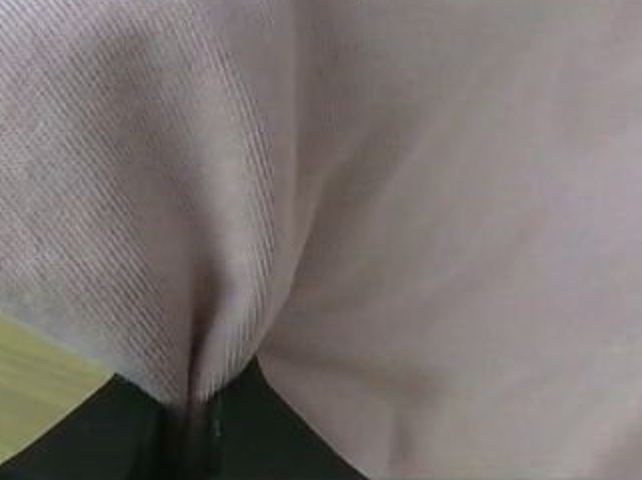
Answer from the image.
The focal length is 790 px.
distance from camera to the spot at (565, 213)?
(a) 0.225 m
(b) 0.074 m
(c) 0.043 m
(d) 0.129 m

a

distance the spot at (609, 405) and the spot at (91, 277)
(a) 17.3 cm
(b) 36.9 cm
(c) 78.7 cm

a

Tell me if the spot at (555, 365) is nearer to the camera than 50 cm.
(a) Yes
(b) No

a

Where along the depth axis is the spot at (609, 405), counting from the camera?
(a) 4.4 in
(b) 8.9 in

b

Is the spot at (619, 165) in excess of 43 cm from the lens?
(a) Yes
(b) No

b

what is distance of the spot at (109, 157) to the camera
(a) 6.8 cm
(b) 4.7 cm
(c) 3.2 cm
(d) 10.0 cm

d

